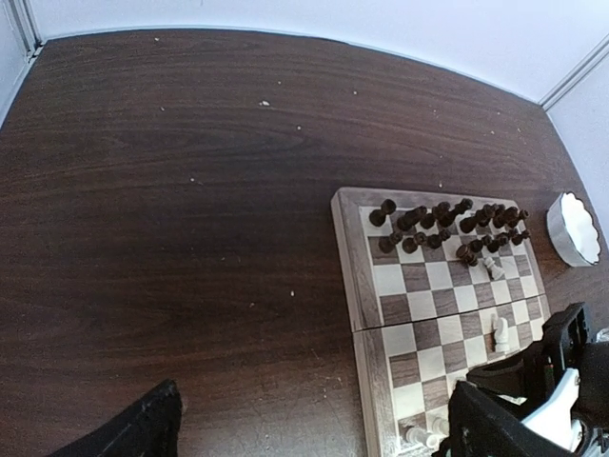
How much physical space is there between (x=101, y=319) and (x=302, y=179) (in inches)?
9.72

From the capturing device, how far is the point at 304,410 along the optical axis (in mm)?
253

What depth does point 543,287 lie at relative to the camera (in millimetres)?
360

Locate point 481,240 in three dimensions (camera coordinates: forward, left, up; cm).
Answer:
(33.7, -19.5, -0.3)

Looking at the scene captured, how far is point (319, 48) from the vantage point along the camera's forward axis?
457 mm

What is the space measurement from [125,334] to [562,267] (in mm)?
619

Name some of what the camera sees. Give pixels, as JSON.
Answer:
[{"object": "white scalloped bowl", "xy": [573, 229]}]

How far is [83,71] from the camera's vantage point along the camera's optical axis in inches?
12.71

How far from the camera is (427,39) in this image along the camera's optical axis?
0.513 meters

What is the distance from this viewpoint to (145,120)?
32.1cm

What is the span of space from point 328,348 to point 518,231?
290mm

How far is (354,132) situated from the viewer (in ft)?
1.297

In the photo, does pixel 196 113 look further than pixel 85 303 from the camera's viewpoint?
Yes

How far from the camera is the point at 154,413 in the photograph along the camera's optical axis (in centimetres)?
7.5

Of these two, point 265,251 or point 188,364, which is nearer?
point 188,364

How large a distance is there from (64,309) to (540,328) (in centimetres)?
53.1

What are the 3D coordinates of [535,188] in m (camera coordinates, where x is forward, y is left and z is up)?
(0.485, -0.406, 0.090)

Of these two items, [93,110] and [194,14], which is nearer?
[93,110]
